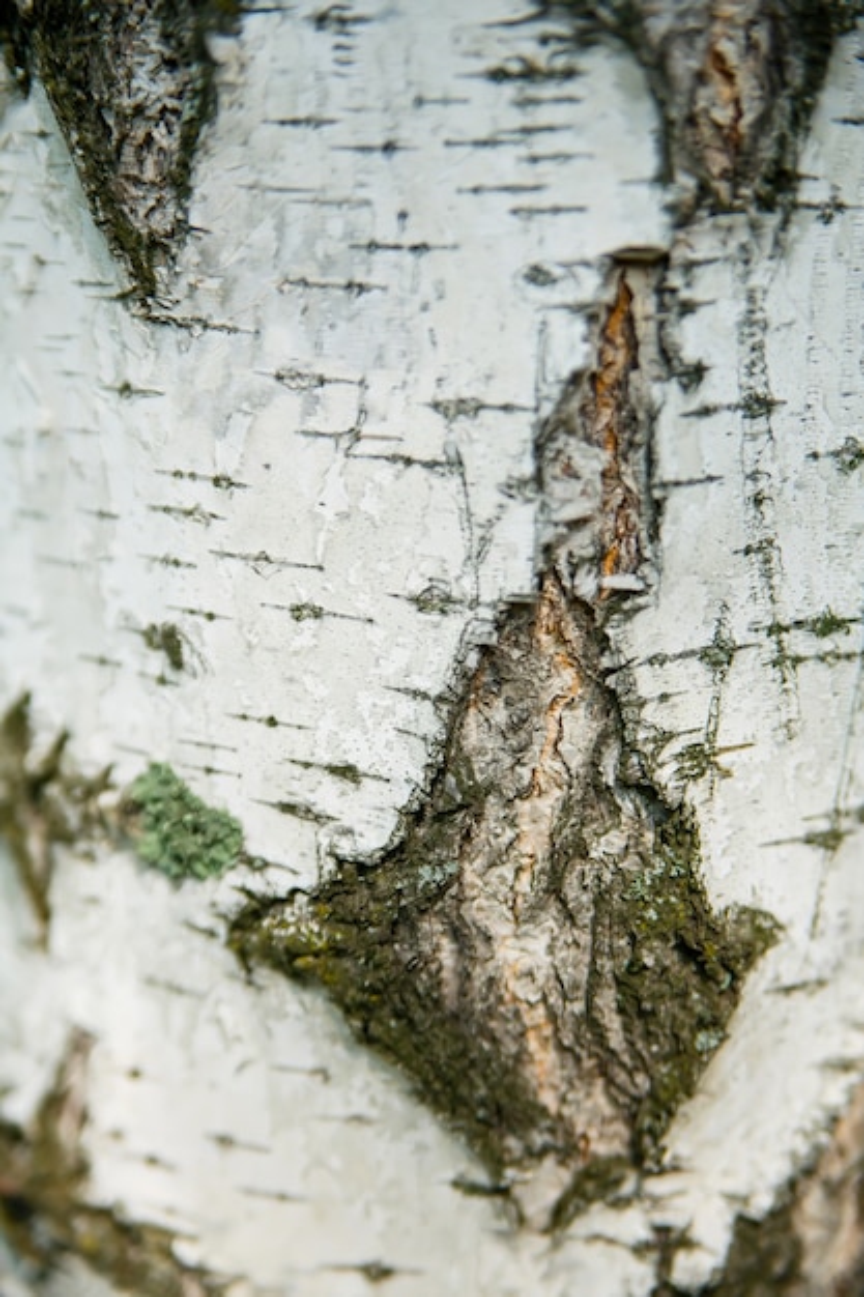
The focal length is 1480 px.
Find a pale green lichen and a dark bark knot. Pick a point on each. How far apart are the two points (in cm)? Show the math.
Pale green lichen: at (181, 827), depth: about 28.2 cm
Dark bark knot: at (531, 931), depth: about 27.4 cm
Gap across the image: about 6.9 cm
Depth gap = 28.2 - 27.4 = 0.8 cm
Total distance = sqrt(gap across the image^2 + depth gap^2) = sqrt(6.9^2 + 0.8^2) = 6.9 cm
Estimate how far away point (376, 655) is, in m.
0.268
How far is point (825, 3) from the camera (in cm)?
24.3
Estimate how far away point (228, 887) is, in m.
0.282
